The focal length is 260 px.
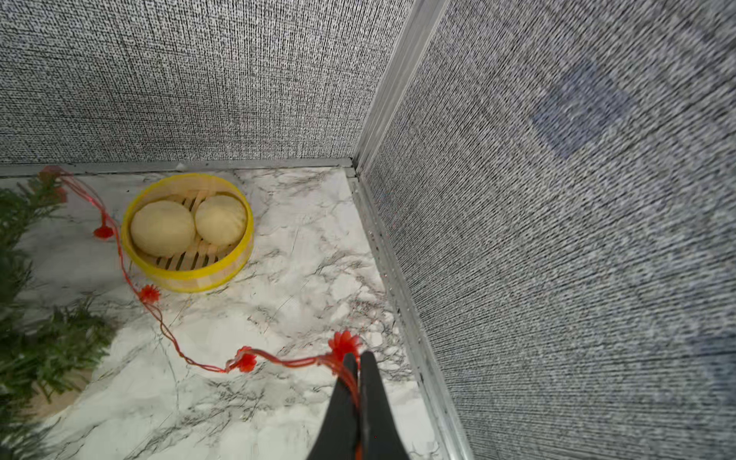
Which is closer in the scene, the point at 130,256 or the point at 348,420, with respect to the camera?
the point at 348,420

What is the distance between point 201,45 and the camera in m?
0.34

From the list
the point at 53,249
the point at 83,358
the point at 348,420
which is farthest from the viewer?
the point at 53,249

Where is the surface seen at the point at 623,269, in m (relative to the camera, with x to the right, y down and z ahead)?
(0.257, 0.042, 0.248)

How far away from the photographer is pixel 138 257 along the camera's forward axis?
12.94 inches

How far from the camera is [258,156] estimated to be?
530 millimetres

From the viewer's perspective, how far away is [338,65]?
42.5cm

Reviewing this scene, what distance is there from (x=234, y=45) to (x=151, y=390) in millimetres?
429

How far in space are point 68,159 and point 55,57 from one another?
0.16m

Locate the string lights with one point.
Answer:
(175, 346)

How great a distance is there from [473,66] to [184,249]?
492mm

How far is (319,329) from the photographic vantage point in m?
0.42

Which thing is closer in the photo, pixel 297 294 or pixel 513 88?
pixel 513 88

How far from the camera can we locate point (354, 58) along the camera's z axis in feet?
1.40

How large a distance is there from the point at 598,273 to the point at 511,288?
0.335ft

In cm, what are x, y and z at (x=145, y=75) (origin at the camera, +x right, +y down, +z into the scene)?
(-28.6, -18.5, 34.4)

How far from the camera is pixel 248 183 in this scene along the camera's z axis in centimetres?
50.3

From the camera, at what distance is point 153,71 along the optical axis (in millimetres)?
344
